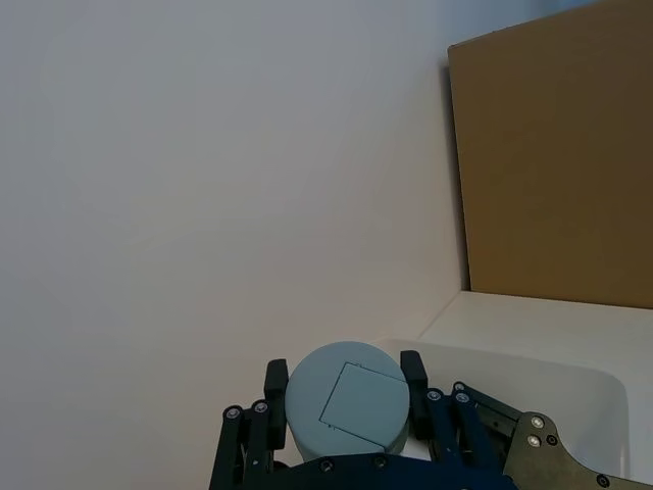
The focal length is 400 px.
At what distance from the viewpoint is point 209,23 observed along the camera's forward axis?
0.400 metres

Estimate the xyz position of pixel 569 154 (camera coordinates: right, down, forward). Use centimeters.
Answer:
(42.9, -15.0, 70.8)

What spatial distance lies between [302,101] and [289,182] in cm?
10.5

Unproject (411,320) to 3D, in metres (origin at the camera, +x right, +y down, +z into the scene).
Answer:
(0.156, 0.151, 0.753)

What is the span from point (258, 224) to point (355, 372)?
12.18 inches

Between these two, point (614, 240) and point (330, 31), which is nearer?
point (330, 31)

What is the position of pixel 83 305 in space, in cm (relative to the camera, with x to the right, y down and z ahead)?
(-19.9, 5.4, 32.4)

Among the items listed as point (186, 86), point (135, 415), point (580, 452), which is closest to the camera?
point (135, 415)

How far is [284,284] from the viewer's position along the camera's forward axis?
497 mm

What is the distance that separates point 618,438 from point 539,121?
53.0 cm

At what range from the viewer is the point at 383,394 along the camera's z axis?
0.171 metres

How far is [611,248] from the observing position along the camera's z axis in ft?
2.349

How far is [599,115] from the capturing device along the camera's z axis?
0.665 metres

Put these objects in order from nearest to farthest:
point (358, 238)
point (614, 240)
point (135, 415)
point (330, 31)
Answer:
1. point (135, 415)
2. point (330, 31)
3. point (358, 238)
4. point (614, 240)

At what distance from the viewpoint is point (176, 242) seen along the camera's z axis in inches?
15.15

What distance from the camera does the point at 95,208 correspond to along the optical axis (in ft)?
1.081

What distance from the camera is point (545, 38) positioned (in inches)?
26.59

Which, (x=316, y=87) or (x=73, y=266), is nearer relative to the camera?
(x=73, y=266)

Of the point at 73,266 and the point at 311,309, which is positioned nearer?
the point at 73,266

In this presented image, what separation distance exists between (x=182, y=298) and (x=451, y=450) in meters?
0.309

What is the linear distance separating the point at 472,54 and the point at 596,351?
0.562m

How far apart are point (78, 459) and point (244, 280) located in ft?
0.703

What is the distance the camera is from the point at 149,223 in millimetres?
365
